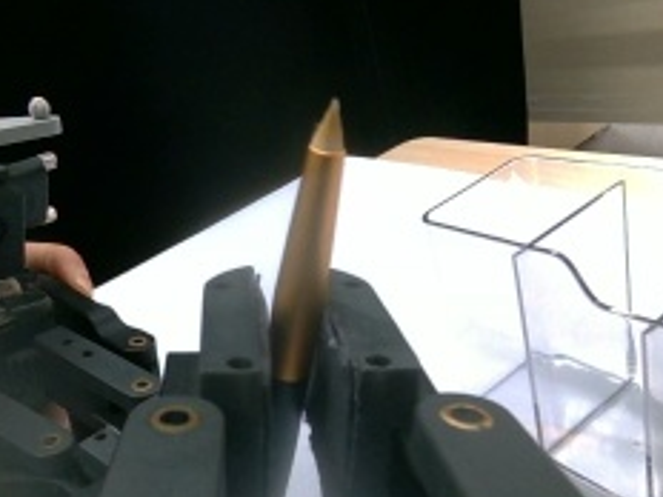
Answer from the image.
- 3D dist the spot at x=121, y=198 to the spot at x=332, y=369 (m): 1.295
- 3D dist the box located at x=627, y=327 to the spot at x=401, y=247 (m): 0.258
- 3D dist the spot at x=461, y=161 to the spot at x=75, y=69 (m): 0.908
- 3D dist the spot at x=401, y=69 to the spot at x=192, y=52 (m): 0.500
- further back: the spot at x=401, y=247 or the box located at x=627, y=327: spot at x=401, y=247
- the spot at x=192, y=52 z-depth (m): 1.345
